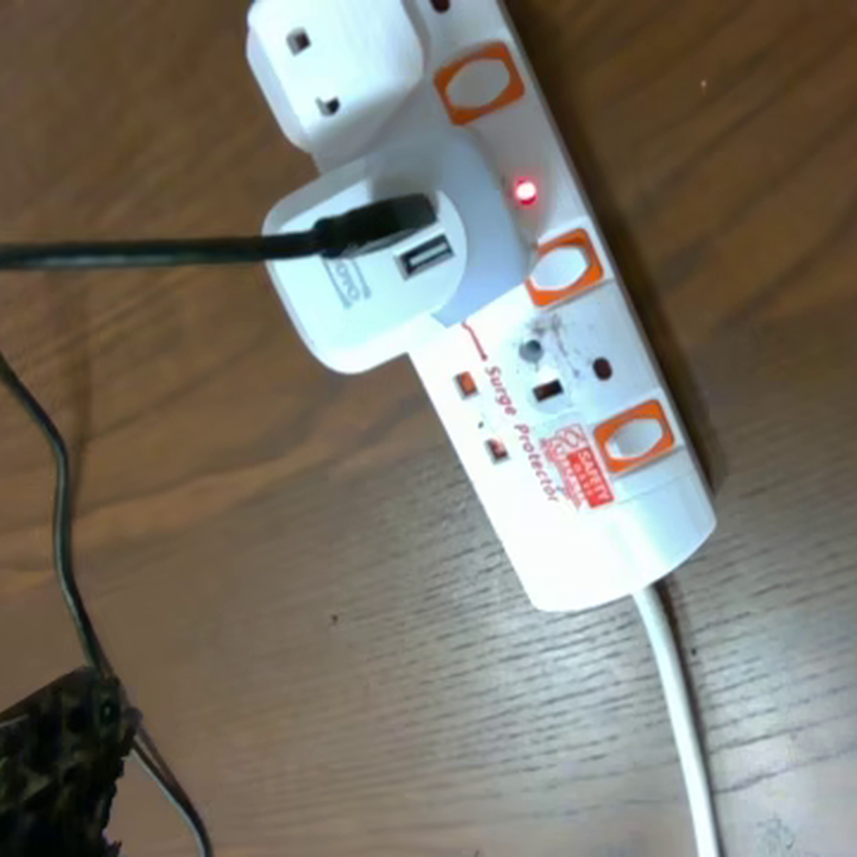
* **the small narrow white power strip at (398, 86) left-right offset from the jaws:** 21 millimeters left.
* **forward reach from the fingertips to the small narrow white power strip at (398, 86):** 156 millimeters.
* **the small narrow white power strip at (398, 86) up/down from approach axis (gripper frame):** 68 millimeters up.
